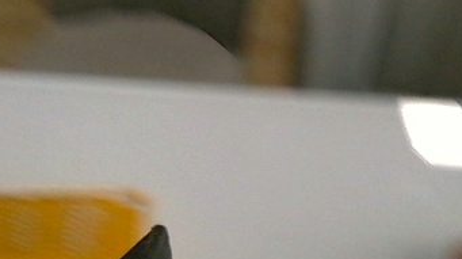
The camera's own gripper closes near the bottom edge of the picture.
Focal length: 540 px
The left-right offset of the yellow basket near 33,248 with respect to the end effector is 21.0 cm to the left.
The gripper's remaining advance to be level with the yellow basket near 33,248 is 25.5 cm.
